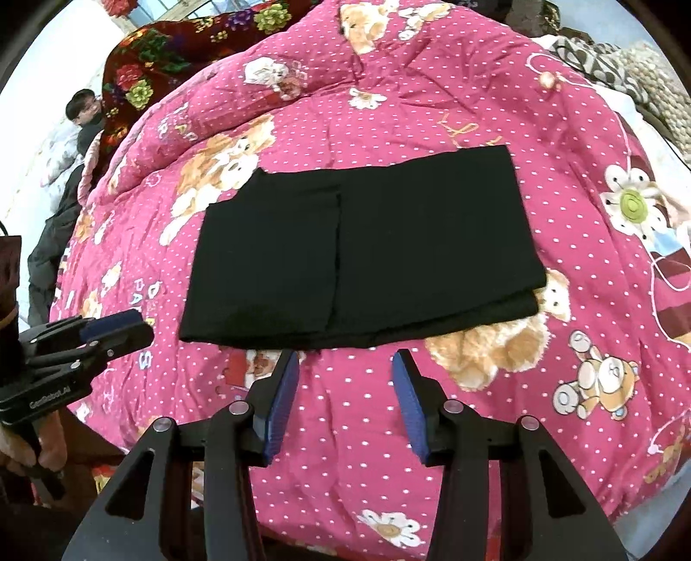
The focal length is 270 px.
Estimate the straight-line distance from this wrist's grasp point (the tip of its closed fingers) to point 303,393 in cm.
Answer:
11.4

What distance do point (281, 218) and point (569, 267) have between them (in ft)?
1.008

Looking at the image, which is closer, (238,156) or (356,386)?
(356,386)

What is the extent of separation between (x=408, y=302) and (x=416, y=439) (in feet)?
0.491

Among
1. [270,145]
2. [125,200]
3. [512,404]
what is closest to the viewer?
[512,404]

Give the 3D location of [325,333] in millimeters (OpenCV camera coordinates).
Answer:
(-16, 39, 230)

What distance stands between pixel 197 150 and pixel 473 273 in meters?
0.564

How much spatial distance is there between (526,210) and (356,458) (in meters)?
0.272

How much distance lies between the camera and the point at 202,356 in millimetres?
278

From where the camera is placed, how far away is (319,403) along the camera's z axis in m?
0.211

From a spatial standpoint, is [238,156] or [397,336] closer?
[397,336]

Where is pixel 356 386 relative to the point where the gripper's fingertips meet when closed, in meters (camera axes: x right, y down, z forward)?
(0.009, 0.041, 0.072)

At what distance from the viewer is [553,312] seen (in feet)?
0.605

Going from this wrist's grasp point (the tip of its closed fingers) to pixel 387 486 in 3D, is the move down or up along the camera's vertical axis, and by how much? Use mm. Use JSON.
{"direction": "down", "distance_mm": 119}

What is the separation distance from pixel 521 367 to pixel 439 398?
0.457ft

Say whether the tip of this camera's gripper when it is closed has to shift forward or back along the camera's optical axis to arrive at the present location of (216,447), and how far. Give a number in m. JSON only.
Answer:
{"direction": "back", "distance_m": 0.073}

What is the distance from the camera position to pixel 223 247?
0.309 m

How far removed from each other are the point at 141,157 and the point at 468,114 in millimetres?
689

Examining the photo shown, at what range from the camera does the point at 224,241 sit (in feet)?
1.025

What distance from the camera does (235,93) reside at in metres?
0.373

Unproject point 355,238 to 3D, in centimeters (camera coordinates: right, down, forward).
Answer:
(1.1, -4.9, 25.2)

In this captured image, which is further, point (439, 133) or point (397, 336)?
point (439, 133)

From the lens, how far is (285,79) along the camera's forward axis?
36.8cm

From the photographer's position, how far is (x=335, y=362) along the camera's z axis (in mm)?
218

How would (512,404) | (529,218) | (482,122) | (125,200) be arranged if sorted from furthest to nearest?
(125,200)
(482,122)
(529,218)
(512,404)

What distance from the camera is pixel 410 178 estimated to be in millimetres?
256

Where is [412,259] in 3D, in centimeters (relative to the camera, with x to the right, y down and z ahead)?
(6.0, -2.6, 22.7)
